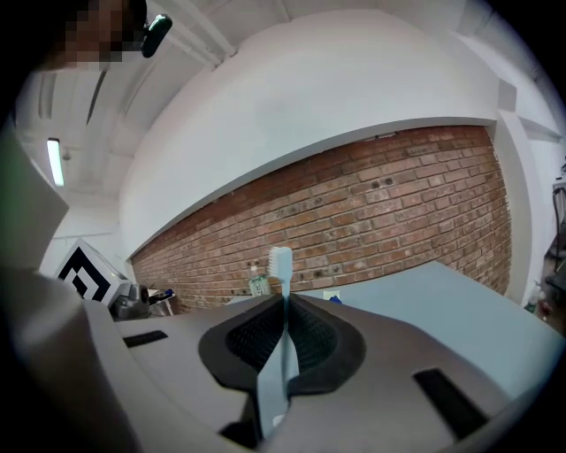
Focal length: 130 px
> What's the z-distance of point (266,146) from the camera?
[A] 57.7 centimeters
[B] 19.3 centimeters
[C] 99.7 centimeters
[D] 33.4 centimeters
[A]
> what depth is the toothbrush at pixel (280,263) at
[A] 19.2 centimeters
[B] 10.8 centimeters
[B]
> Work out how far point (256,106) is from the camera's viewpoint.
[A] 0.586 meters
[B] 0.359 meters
[A]
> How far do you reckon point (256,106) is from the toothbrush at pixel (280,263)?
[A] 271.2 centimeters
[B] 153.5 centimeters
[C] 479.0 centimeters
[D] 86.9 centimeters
[D]
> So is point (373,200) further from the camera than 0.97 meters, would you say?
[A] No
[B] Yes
[A]
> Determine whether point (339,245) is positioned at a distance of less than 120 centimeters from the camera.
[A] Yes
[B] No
[A]
